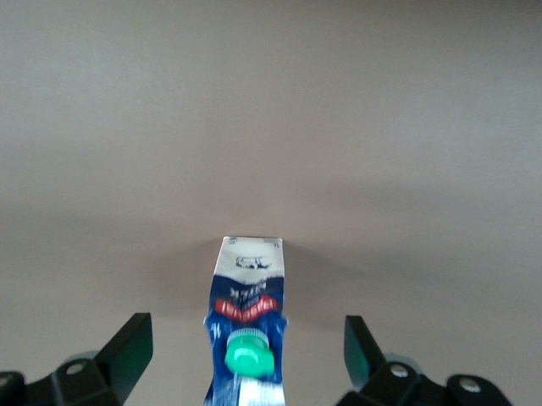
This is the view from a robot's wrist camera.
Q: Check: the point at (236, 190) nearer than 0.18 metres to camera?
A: no
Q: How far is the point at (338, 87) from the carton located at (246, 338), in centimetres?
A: 29.0
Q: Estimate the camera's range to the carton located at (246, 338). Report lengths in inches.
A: 9.3
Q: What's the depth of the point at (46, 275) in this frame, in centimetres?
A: 42.5
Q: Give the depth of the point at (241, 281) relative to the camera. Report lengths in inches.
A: 12.4
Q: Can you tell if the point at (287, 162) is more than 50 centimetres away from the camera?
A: no
